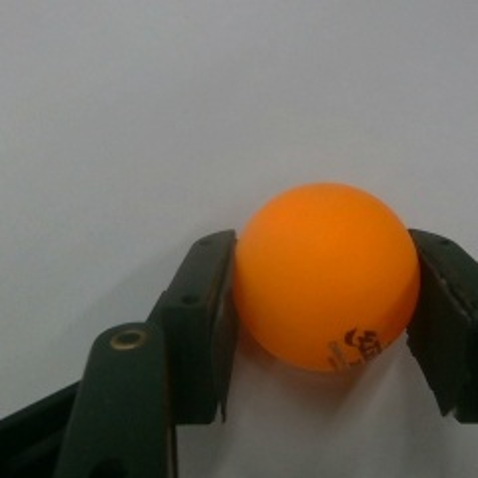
estimated width of the orange ping-pong ball - 1.3 in.
